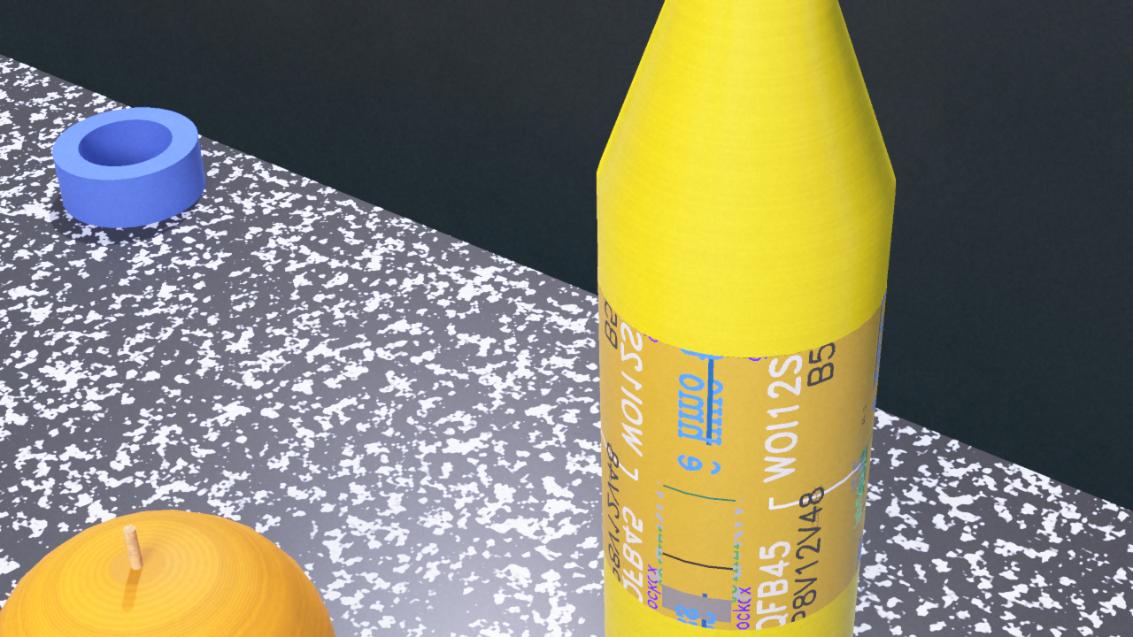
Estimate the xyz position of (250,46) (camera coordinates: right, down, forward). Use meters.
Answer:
(-0.196, -0.169, 1.117)

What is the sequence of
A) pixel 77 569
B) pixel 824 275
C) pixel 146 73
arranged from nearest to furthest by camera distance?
pixel 824 275
pixel 77 569
pixel 146 73

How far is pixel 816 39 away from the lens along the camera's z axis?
0.33m

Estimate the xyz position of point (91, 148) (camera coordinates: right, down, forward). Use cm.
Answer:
(-16.6, -6.0, 62.7)

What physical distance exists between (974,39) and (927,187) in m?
0.08

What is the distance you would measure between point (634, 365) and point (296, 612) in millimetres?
89

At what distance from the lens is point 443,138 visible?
1048mm

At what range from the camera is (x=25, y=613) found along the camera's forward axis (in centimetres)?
37.0

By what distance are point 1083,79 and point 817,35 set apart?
18.97 inches

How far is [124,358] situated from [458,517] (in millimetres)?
130

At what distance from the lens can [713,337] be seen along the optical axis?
349 millimetres

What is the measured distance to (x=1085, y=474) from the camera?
0.88m

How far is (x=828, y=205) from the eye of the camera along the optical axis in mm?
337

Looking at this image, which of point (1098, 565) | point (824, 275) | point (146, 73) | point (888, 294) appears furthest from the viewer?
point (146, 73)

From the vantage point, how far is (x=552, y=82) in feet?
3.19

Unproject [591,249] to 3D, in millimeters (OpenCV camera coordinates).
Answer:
(14, -39, 1017)

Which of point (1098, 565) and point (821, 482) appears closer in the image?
point (821, 482)

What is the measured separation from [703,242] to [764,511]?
0.221ft

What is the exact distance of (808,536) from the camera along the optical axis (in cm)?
38.2

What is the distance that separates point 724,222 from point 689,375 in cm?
3.6

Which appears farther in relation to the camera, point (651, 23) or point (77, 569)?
point (651, 23)

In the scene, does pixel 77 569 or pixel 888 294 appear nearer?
pixel 77 569

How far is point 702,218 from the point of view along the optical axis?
337mm
